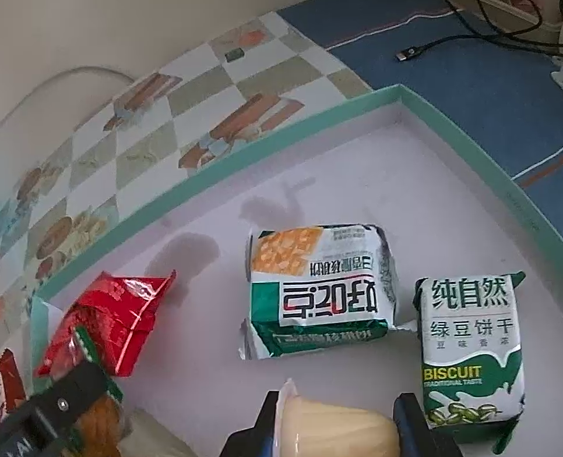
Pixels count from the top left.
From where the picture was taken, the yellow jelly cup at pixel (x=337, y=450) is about 8 centimeters away.
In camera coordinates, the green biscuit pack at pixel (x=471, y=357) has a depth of 11 centimeters.
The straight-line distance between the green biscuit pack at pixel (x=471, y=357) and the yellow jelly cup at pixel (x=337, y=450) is 7 centimeters.
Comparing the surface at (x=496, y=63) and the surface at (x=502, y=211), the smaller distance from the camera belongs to the surface at (x=502, y=211).
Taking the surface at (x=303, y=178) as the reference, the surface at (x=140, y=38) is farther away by 17 centimeters.
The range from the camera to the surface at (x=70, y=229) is 29 centimeters.
